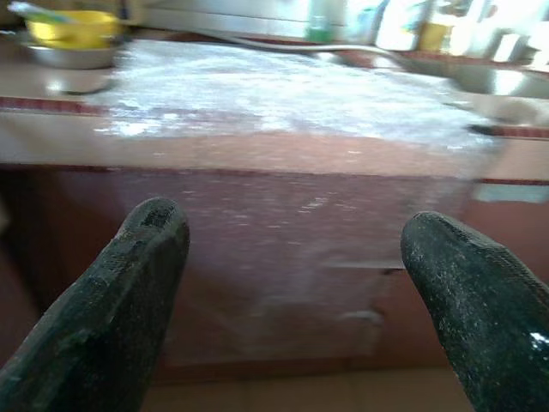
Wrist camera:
[request] Checking: how far is the spot at (290, 166) from my camera right now?
[reply] Maybe 16.5 inches.
[request] closest to cam between the spot at (404, 155) and the spot at (521, 18)?
[reply] The spot at (404, 155), it seems.
[request] Depth estimate for the spot at (509, 282), please.
[reply] Depth: 2.5 inches.
